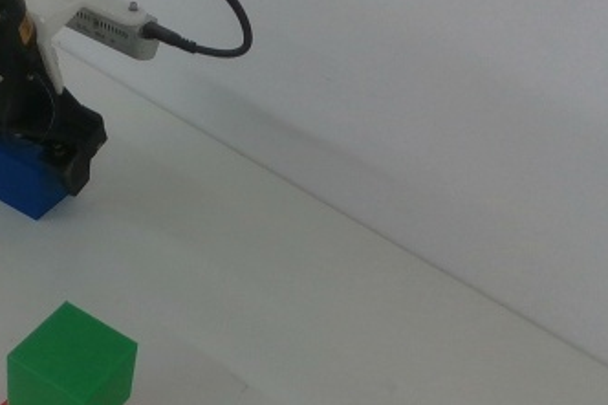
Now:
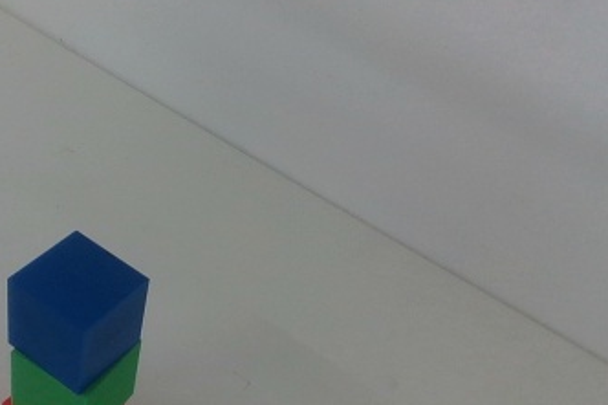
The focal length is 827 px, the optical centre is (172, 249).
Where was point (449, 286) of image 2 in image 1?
[446, 289]
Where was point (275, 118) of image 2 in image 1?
[273, 120]
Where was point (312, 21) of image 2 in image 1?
[309, 23]
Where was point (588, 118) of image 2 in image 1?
[585, 120]
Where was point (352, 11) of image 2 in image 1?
[349, 14]
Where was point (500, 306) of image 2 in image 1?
[498, 309]
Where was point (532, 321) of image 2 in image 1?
[529, 323]
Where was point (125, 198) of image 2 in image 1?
[122, 201]
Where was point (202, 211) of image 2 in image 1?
[199, 214]
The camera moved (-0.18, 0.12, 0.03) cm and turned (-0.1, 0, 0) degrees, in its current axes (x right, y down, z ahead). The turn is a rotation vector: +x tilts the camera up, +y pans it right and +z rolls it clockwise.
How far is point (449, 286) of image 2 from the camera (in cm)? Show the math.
Match in image 1: (446, 289)
Lens distortion: small
Corrected for the turn = (446, 289) rotated by (0.1, 0, 0) degrees = (446, 288)
Shift in x = 446 - 449 = -3 px, too small to triangulate
Estimated depth ~ 66.1 cm
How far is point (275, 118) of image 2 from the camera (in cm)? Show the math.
Match in image 1: (273, 120)
Lens distortion: small
Corrected for the turn = (273, 120) rotated by (0.1, 0, 0) degrees = (273, 119)
Shift in x = 273 - 275 = -2 px, too small to triangulate
Estimated depth ~ 70.7 cm
